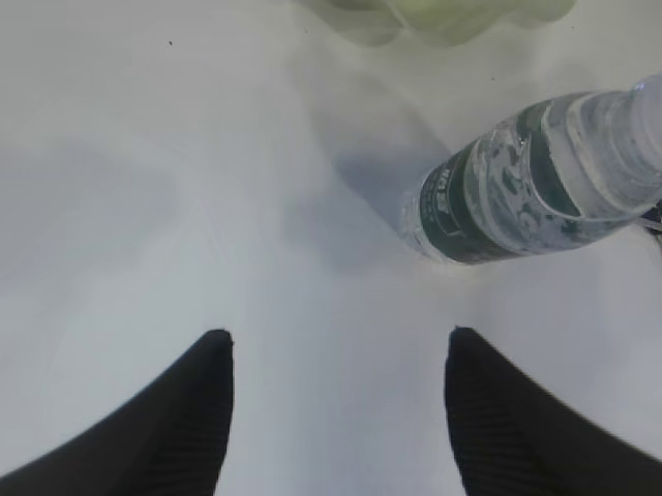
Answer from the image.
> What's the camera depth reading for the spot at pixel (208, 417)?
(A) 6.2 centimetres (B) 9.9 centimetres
B
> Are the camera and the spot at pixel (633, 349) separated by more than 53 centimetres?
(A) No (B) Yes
A
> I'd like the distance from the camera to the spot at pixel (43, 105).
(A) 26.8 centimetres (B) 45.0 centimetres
A
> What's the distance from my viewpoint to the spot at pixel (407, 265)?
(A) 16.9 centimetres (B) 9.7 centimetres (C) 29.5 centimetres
C
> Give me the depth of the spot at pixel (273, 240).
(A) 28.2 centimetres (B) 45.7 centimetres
A
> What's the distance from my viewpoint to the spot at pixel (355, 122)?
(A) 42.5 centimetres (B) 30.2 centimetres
B
